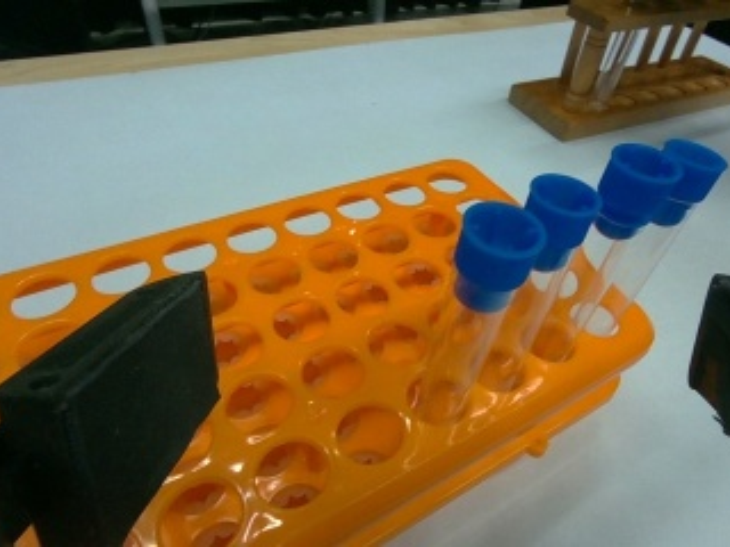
Which of the surface at <414, 365> or the surface at <254, 511> is the shorter distance from the camera? Use a full sentence.
Answer:
Depth-wise, of the surface at <414, 365> and the surface at <254, 511>, the nearer is the surface at <254, 511>.
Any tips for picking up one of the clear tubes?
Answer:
Grip gently and lift straight up
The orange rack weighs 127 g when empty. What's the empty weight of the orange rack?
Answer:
127 g
Verify: the point at <299, 377> has smaller depth from the camera than the surface at <51, 213>.
Answer:
yes
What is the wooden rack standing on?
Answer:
The white-topped table
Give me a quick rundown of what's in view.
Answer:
An orange plastic rack with rows of round holes sits on a white surface, with four blue-capped clear tubes standing at one end. A wooden rack holding clear tubes is behind it at the upper right. Black gripper fingers show at the left and right edges.
Measured from the camera, is the surface at <530, 69> farther than the surface at <277, 108>?
Answer:
yes
how far the point at <299, 377> from the surface at <414, 365>
No need to be exact. Use a full sentence.
Answer:
The actual distance between the point at <299, 377> and the surface at <414, 365> is close to 3 cm.
